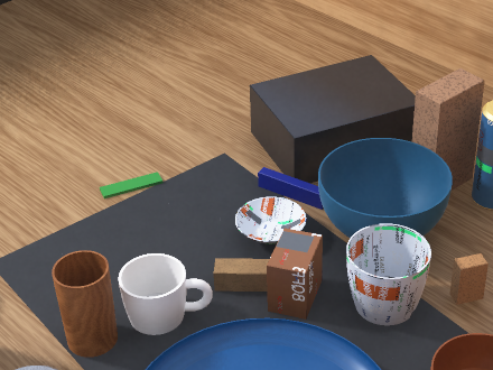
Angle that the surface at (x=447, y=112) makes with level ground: 90 deg
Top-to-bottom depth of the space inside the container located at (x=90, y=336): 10 centimeters
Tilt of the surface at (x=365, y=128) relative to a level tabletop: 90 deg
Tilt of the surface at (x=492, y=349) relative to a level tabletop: 81 deg
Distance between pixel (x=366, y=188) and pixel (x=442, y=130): 12 centimeters
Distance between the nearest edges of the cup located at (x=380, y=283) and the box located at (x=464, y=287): 3 centimeters
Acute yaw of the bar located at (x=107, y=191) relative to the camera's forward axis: 69 deg
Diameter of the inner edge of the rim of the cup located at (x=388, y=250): 9 centimeters
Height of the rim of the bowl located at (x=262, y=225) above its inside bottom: 2 centimeters
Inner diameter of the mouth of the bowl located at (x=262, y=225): 8 centimeters
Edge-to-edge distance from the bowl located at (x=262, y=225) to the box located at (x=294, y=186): 3 centimeters
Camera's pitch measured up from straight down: 53 deg
